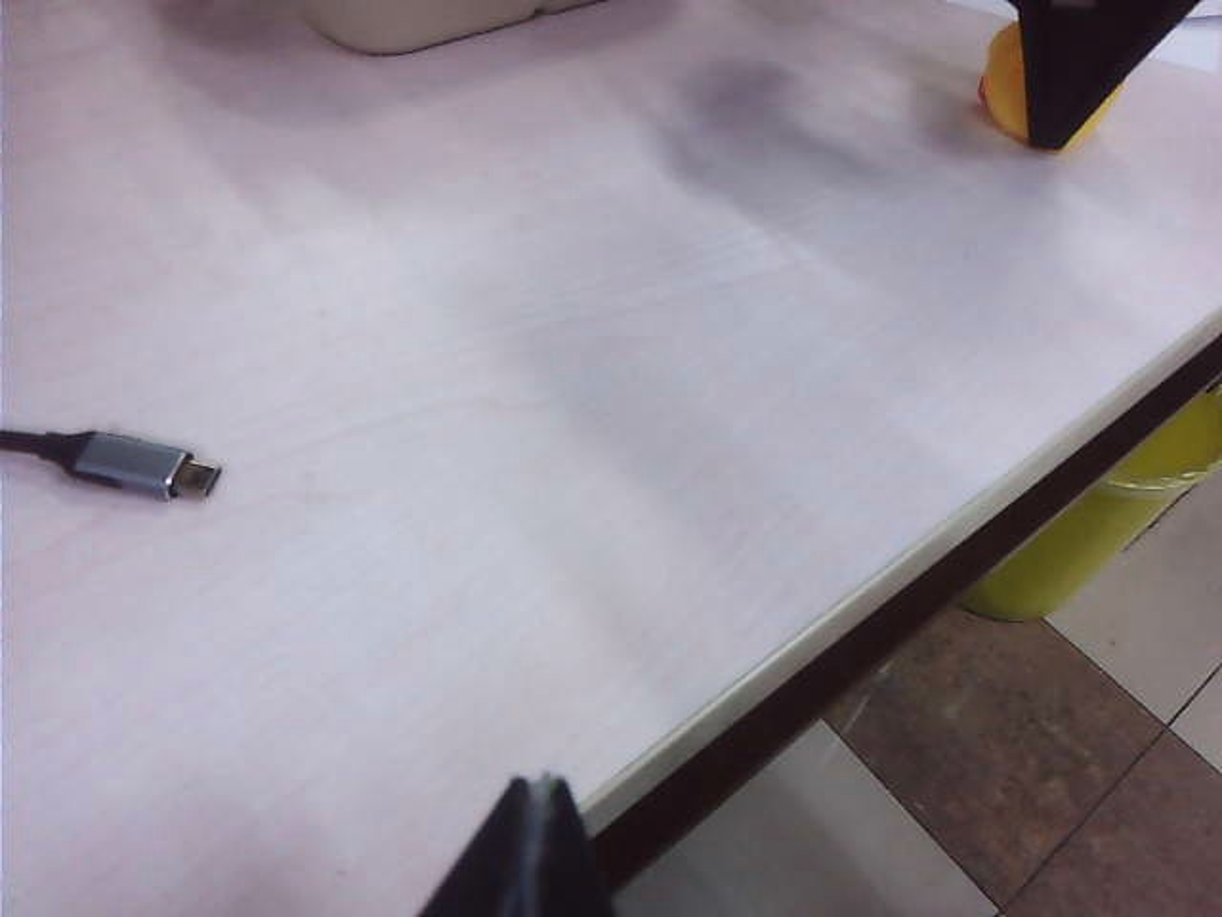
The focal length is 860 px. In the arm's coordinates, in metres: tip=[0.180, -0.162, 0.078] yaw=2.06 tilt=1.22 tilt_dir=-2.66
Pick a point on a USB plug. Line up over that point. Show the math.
USB plug: pixel (144, 467)
Spot straight below the gripper: below the image
Offset right in the image ≈ -0.092 m
Offset up in the image ≈ 0.084 m
Image right, in the arm's axes = (cos(yaw), sin(yaw)) = (cos(2.06), sin(2.06)) = (-0.470, 0.883)
Image up, in the arm's axes = (-sin(yaw), cos(yaw)) = (-0.883, -0.470)
Move = offset right * image right + offset up * image up = -0.092 * (-0.470, 0.883) + 0.084 * (-0.883, -0.470) = (-0.031, -0.121) m
New position = tip + move = (0.180, -0.162) + (-0.031, -0.121) = (0.149, -0.283) m
Distance to move = sqrt((-0.031)^2 + (-0.121)^2) = 0.125 m
Already lined up (within 0.02 m)? 0.125 >= 0.02, so no
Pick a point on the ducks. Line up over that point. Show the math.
Ducks: pixel (999, 86)
Spot straight below the gripper: below the image
Offset right in the image ≈ 0.128 m
Offset up in the image ≈ 0.249 m
Image right, in the arm's axes = (cos(yaw), sin(yaw)) = (cos(2.06), sin(2.06)) = (-0.470, 0.883)
Image up, in the arm's axes = (-sin(yaw), cos(yaw)) = (-0.883, -0.470)
Move = offset right * image right + offset up * image up = 0.128 * (-0.470, 0.883) + 0.249 * (-0.883, -0.470) = (-0.280, -0.004) m
New position = tip + move = (0.180, -0.162) + (-0.280, -0.004) = (-0.100, -0.166) m
Distance to move = sqrt((-0.280)^2 + (-0.004)^2) = 0.280 m
Already lined up (within 0.02 m)? 0.280 >= 0.02, so no
